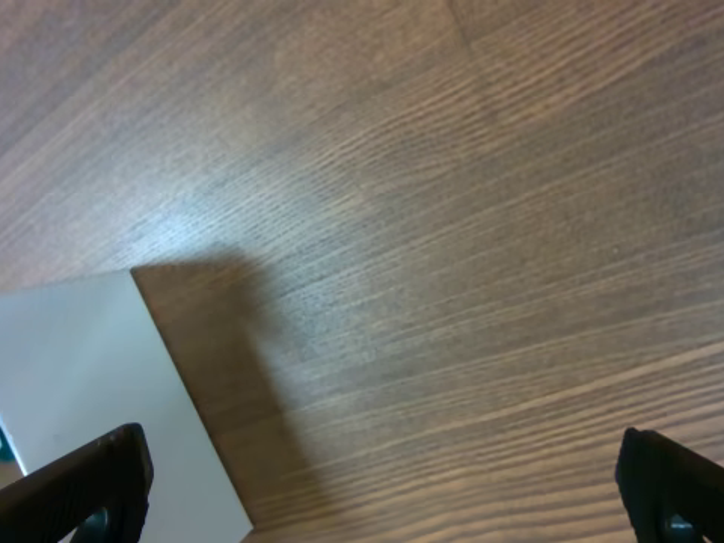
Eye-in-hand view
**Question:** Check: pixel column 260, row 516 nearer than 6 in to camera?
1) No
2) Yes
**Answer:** 1)

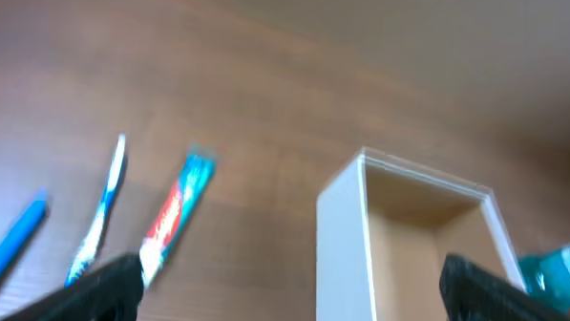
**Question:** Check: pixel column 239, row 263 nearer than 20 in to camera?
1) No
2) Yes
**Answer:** 2)

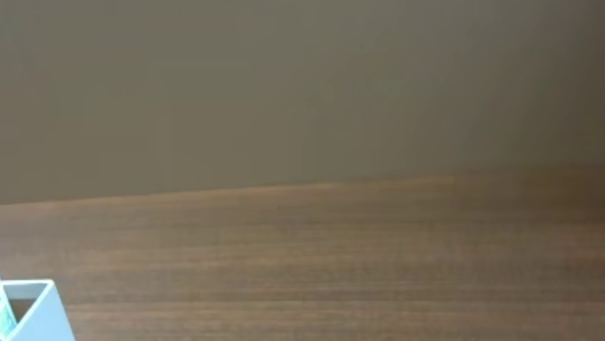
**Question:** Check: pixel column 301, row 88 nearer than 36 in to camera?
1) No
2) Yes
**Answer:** 2)

